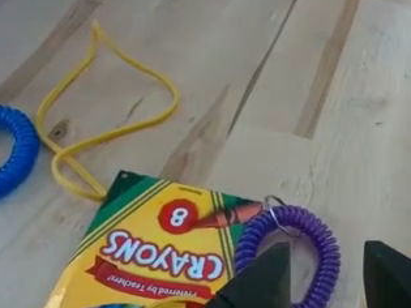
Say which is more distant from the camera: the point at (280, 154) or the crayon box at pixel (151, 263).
point at (280, 154)

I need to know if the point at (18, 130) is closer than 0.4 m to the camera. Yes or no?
yes

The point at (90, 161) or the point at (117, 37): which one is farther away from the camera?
point at (117, 37)

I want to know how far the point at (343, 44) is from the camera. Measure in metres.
0.278

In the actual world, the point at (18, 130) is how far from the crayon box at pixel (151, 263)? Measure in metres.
0.104

